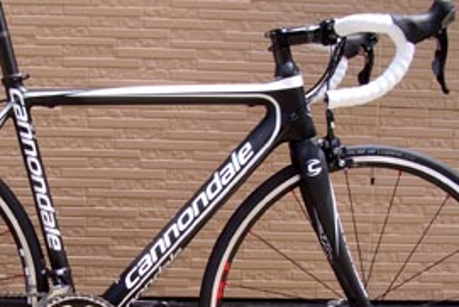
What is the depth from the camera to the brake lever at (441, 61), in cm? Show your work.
Edges: (444, 27), (445, 94)
Actual size across the line of sight ≈ 11.5 cm
Apparent size = √((445 - 444)² + (94 - 27)²) = 67 px
Focal length ≈ 860 px
Distance from the camera = focal length · actual size / apparent size = 860 · 11.5 / 67 = 147.6 cm
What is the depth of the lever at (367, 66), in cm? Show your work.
Edges: (372, 42), (362, 85)
Actual size across the line of sight ≈ 9.6 cm
Apparent size = √((372 - 362)² + (85 - 42)²) = 44 px
Distance from the camera = focal length · actual size / apparent size = 860 · 9.6 / 44 = 187.6 cm
